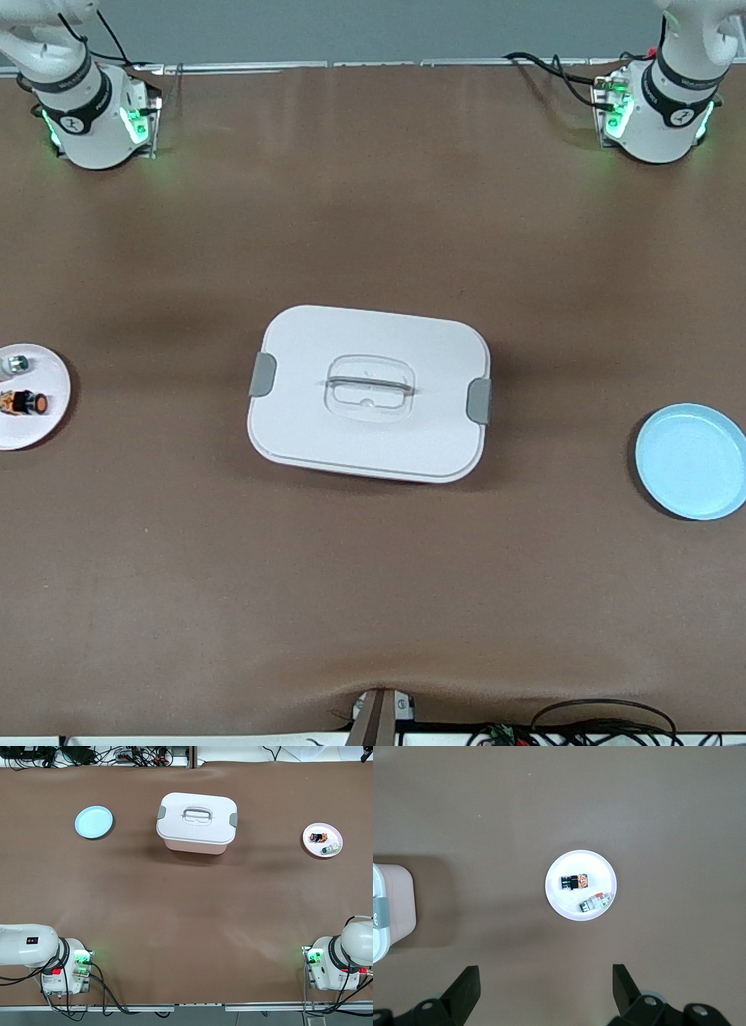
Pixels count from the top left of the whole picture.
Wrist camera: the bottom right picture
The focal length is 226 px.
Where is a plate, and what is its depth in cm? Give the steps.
Position in the image: (562, 902)
Endpoints: (545, 885), (616, 885)
Span in pixels = 616 − 545 = 71 px
Physical span ≈ 18.8 cm
Depth = focal length × physical span ÷ span in pixels = 226 × 18.8 ÷ 71 = 59.8 cm
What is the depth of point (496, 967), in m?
0.638
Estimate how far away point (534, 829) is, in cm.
58.9
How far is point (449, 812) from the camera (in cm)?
58.8
